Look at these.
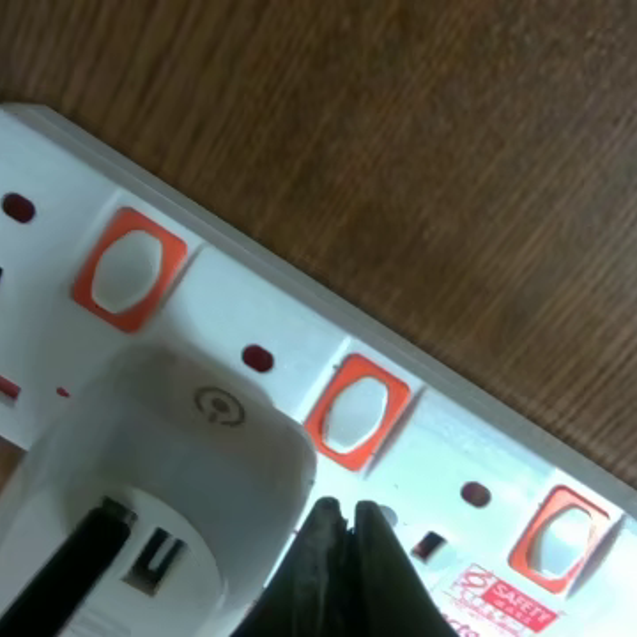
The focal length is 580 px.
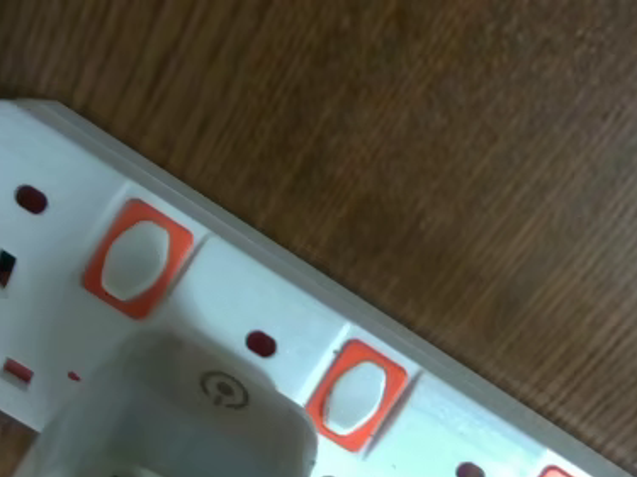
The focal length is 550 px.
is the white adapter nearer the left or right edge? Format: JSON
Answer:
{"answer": "left"}
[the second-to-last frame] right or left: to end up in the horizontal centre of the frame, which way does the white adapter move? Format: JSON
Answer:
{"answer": "right"}
